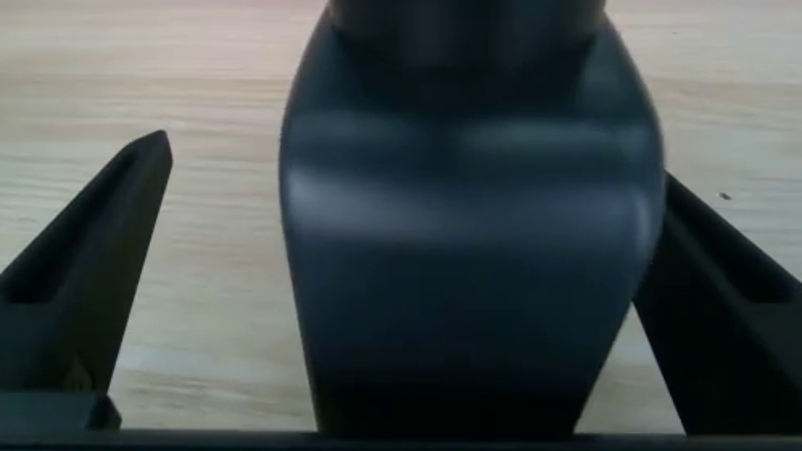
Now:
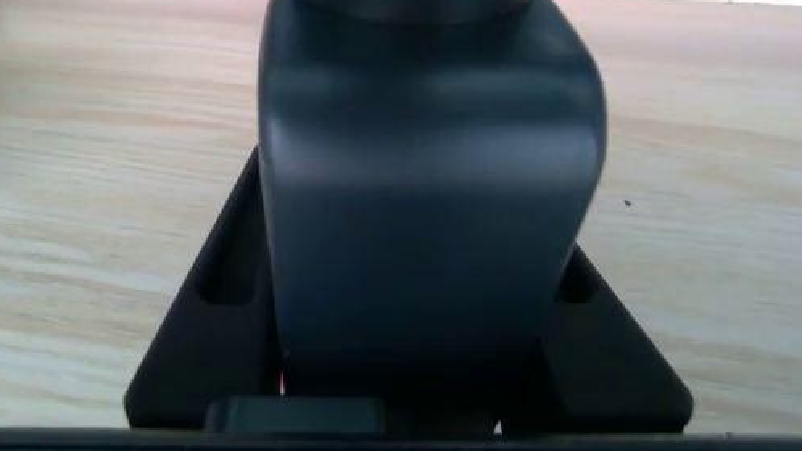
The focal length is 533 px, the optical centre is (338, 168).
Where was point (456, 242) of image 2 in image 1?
on the gripper
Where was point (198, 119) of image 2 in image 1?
[184, 127]
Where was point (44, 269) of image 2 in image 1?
out of view
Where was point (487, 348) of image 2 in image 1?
on the gripper
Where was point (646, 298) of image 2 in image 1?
hidden
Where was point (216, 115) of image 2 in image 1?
[205, 120]
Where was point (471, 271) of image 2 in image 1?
on the gripper
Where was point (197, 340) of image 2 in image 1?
on the gripper
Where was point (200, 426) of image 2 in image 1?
on the gripper
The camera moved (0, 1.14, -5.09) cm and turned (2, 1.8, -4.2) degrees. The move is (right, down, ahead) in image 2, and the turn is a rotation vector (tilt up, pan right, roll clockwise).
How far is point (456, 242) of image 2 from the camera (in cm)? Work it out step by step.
In image 1: it moves with the camera, so can't triangulate
Depth by eye: about 6.0 cm
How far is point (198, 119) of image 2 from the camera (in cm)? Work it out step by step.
In image 1: (184, 127)
Lens distortion: small
Without the rotation = (184, 127) rotated by (-2, -1.8, 4.2) degrees = (169, 134)
Disparity in x = 169 - 198 = -29 px
Pixels from centre = 169 - 338 = -169 px
Depth = (focal length * move right - pixels from centre * move ahead) / disparity = (533 * 0 - (-169) * (-5.09)) / (-29) = (0 - 860.21) / (-29) = -860.21 / (-29) = 29.7 cm
